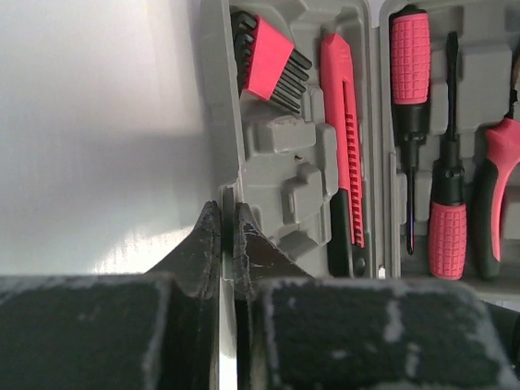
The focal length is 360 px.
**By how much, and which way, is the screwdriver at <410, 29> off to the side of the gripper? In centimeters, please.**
I'd say 10.7 cm to the right.

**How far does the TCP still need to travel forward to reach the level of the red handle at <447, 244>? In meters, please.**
About 0.032 m.

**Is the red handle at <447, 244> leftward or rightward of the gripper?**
Right, that's it.

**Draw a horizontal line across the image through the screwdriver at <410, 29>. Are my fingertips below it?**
Yes.

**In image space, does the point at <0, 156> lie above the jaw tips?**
Yes.

